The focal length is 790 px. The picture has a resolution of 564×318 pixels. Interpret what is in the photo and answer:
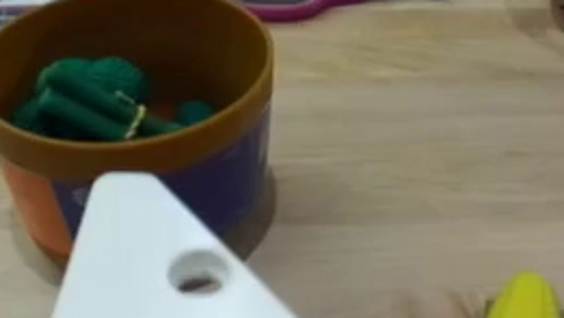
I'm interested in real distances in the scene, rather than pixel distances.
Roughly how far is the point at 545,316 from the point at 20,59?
27.5 cm

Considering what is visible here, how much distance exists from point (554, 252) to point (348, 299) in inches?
4.27

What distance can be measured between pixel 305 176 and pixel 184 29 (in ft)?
0.348

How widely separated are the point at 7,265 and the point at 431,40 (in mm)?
321

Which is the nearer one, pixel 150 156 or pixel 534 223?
pixel 150 156

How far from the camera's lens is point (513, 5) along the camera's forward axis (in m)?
0.596

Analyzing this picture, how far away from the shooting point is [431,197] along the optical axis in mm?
430

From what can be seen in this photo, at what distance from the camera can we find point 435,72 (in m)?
0.526

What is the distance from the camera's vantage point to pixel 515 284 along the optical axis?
1.148 ft

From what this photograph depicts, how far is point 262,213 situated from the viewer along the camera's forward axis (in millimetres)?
423

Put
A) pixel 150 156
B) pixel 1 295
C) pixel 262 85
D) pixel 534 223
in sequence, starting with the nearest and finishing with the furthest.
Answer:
1. pixel 150 156
2. pixel 262 85
3. pixel 1 295
4. pixel 534 223

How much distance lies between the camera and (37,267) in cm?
39.8

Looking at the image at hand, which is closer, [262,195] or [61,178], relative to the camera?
[61,178]

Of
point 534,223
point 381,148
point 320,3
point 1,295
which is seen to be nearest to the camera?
point 1,295

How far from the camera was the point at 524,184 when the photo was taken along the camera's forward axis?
43.8cm

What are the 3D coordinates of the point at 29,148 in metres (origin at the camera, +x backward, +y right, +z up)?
(-0.335, -0.106, 0.005)

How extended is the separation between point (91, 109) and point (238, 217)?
0.283 feet

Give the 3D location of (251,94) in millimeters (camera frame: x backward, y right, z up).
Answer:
(-348, -13, 29)

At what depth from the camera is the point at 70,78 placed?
37.0 centimetres

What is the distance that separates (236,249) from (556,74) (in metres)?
0.259

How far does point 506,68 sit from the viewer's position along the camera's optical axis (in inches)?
20.72

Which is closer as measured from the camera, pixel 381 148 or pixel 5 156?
pixel 5 156

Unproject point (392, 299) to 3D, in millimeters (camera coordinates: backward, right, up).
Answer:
(-378, 52, -65)
